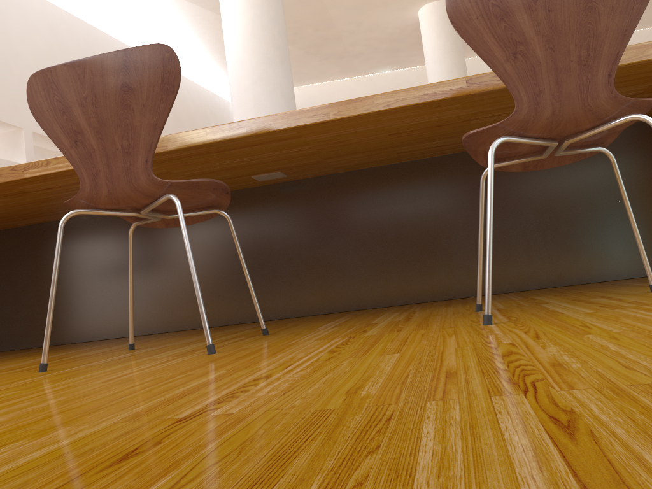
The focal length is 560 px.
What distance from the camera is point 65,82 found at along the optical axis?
1.28 metres

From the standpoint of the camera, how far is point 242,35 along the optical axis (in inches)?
143

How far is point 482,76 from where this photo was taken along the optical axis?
1466 millimetres

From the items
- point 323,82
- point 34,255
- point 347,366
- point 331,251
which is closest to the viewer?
point 347,366

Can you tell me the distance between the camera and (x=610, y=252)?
2051 mm

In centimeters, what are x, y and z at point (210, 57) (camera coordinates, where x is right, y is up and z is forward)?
(-141, 228, 688)

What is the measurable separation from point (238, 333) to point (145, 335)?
0.82 metres

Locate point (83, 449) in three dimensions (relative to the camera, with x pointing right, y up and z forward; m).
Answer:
(-0.20, -0.17, 0.47)

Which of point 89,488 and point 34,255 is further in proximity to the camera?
point 34,255

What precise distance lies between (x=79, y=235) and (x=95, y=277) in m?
0.20

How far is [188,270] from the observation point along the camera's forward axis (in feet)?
7.88

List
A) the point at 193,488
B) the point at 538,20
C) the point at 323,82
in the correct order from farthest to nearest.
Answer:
the point at 323,82 → the point at 538,20 → the point at 193,488

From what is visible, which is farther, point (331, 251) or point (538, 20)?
point (331, 251)

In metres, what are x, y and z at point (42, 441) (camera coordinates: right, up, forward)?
(-0.26, -0.18, 0.52)

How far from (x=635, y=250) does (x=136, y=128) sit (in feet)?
5.71

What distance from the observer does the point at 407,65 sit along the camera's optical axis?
25.4 ft

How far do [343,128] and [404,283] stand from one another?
78 centimetres

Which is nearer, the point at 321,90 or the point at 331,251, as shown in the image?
the point at 331,251

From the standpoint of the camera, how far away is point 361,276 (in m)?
2.24

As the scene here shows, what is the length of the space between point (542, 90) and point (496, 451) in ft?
3.03

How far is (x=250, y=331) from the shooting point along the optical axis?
5.84 feet

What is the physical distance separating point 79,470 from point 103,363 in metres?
0.93

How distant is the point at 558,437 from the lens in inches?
13.7
